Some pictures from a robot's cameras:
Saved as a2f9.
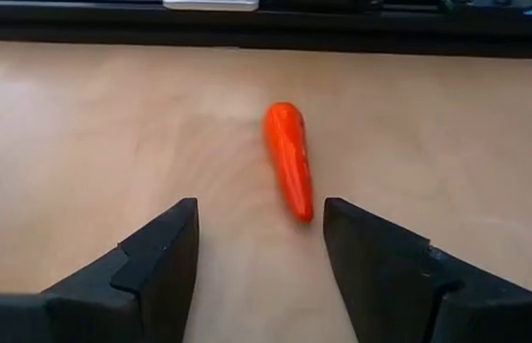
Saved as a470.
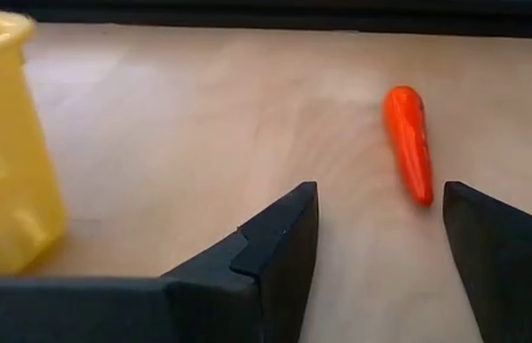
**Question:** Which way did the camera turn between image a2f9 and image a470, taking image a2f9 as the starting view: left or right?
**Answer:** left

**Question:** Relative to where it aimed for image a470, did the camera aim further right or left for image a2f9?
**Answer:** right

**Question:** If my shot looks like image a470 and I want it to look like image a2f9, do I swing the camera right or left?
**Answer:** right

